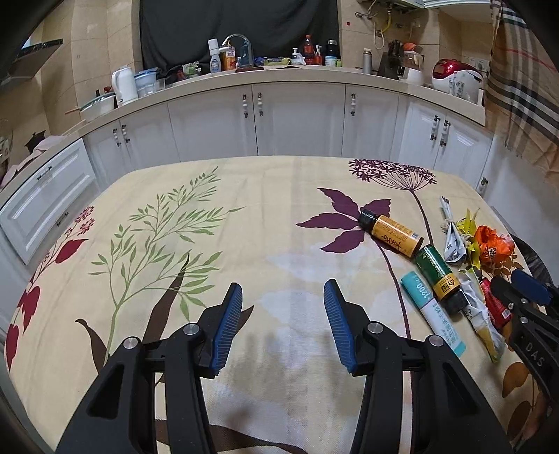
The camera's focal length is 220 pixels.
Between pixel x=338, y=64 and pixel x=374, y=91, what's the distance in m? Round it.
They're about 0.60 m apart.
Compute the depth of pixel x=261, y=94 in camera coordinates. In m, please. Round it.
The depth is 0.83 m.
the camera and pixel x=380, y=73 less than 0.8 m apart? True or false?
false
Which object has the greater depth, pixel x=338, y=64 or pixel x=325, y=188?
That would be pixel x=338, y=64.
